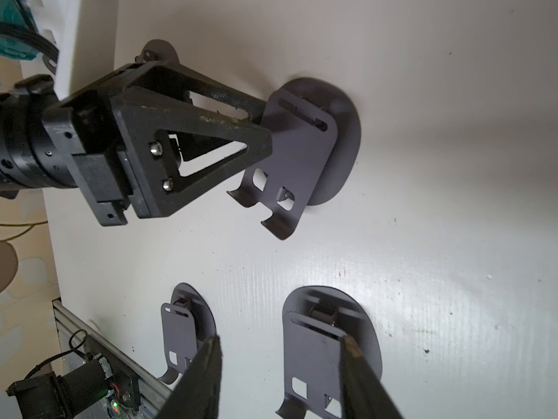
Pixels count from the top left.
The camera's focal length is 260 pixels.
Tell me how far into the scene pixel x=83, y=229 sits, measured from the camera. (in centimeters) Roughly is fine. 48cm.
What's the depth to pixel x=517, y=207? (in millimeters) 135mm.
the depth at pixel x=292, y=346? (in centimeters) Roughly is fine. 21cm.
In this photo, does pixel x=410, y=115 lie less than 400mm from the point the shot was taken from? Yes.
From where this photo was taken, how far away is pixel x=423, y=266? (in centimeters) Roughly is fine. 17cm.
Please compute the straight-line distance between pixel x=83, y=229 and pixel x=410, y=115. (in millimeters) 549mm.
